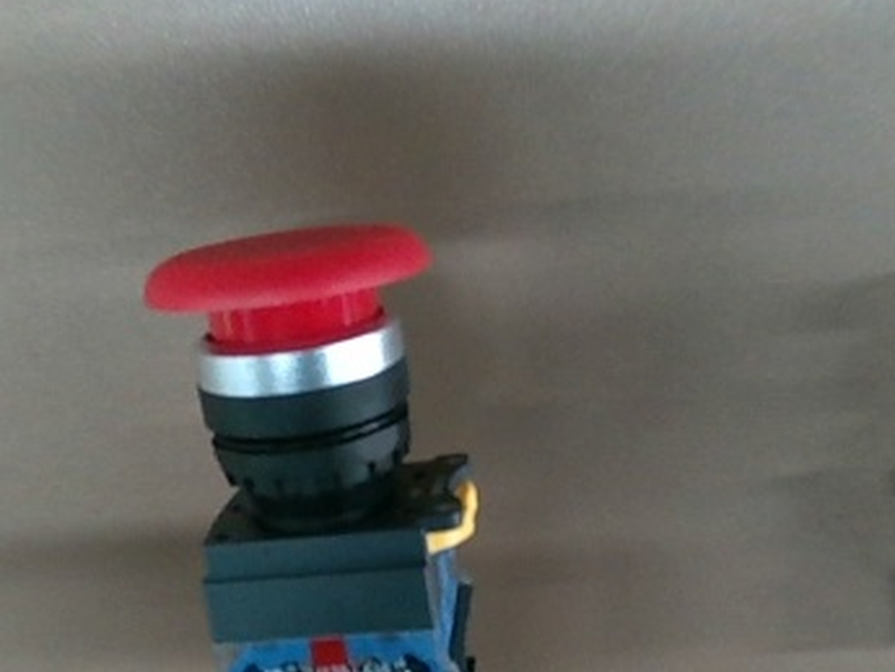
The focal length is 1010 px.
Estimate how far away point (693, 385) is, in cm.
19.6
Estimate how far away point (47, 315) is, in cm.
19.1
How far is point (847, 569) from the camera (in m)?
0.21
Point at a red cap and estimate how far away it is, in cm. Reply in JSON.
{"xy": [278, 291], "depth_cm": 13.8}
